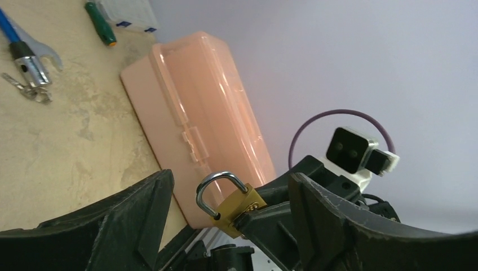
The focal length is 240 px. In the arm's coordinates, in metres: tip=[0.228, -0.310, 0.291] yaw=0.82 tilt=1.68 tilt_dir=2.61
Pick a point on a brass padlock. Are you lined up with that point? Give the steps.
Brass padlock: at (244, 200)
Spot straight below the gripper: left of the picture
Offset right in the picture ≈ 0.029 m
Offset up in the picture ≈ 0.007 m
Picture right, in the arm's axes = (cos(yaw), sin(yaw)) = (cos(0.82), sin(0.82)) = (0.682, 0.731)
Picture up, in the arm's axes = (-sin(yaw), cos(yaw)) = (-0.731, 0.682)
Move = offset right × picture right + offset up × picture up = 0.029 × (0.682, 0.731) + 0.007 × (-0.731, 0.682) = (0.015, 0.026) m
New position = tip + move = (0.228, -0.310) + (0.015, 0.026) = (0.243, -0.284) m
Length of the move = √(0.015² + 0.026²) = 0.030 m
Lined up (within 0.02 m)? 0.030 ≥ 0.02, so no
